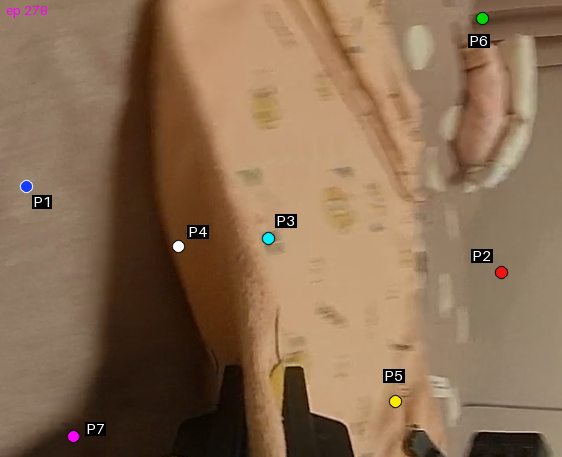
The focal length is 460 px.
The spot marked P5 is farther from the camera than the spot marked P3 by 0.125 m.
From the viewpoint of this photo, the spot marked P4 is 0.140 m away.
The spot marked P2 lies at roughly 1.277 m from the camera.
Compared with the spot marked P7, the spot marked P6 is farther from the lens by 1.312 m.
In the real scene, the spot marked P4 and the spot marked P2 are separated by 1.341 m, point to point.
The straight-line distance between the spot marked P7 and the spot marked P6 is 1.727 m.
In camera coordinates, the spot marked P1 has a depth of 0.103 m.
